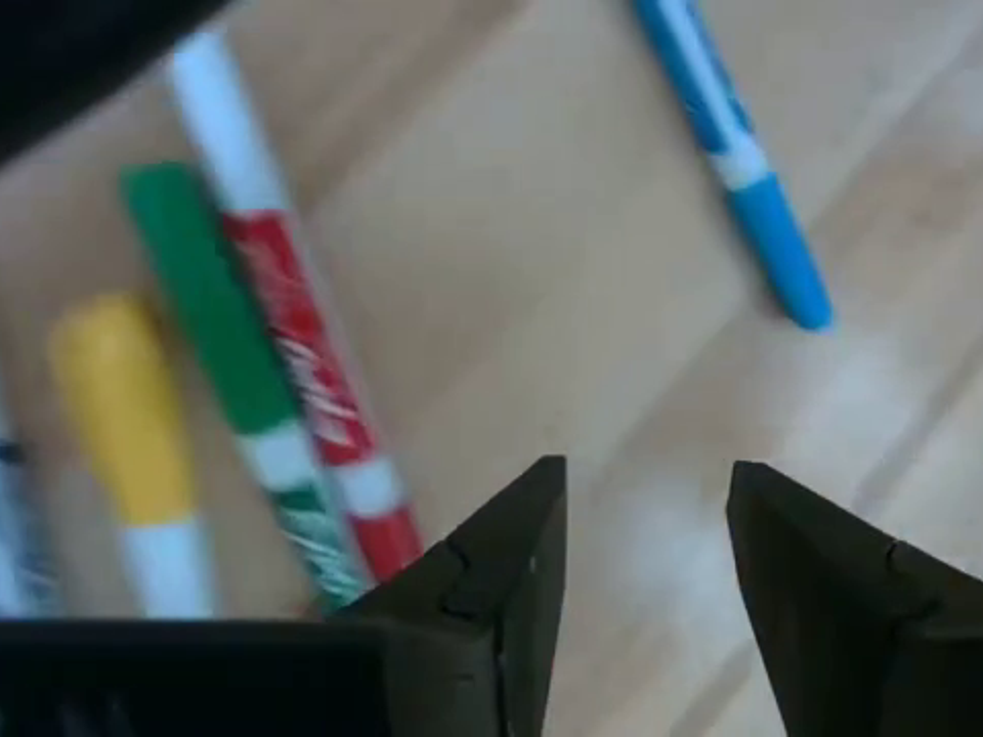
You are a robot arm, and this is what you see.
fingertips to the marker at 721,129 under 3 cm? (yes/no)
No
How far across, left or right, is the yellow cap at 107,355 from the jaws? Answer in cm.
The sideways correction needed to align the end effector with the yellow cap is 8.7 cm to the left.
In the wrist camera, up or down from the end effector centerline, how far is the yellow cap? Answer in cm.
To line the gripper up with the yellow cap in its own frame, it must move 2.3 cm up.
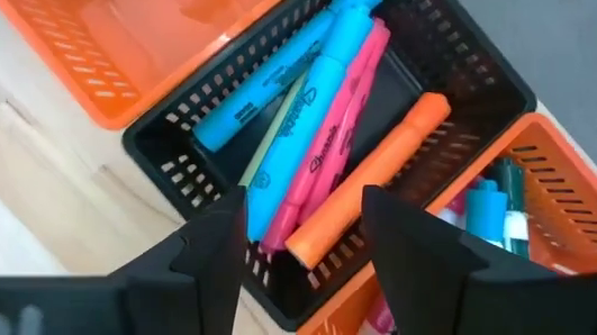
fingertips to the orange slatted plastic bin at 577,210 under 30 cm? (yes/no)
Yes
How far across, left or right, is the orange marker at 319,232 from the jaws? Answer in cm.
The sideways correction needed to align the end effector with the orange marker at 319,232 is 1.3 cm to the right.
In the wrist camera, up or down from the end effector centerline, how far is the pink marker at 282,226? Answer in cm.
To line the gripper up with the pink marker at 282,226 in its own frame, it must move 4.7 cm down.
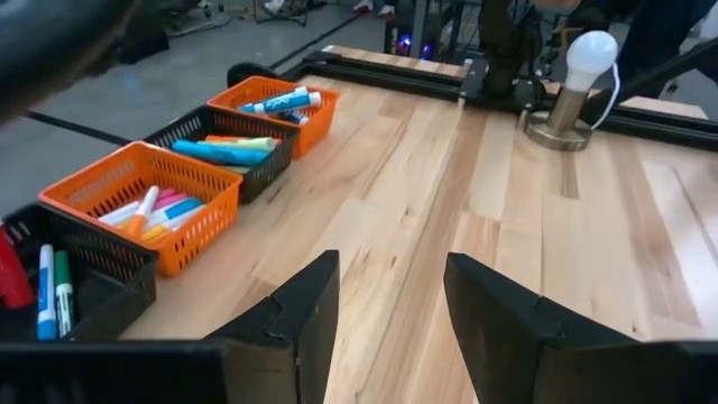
fingertips to the blue marker at 228,156 under 10 cm? (yes/no)
No
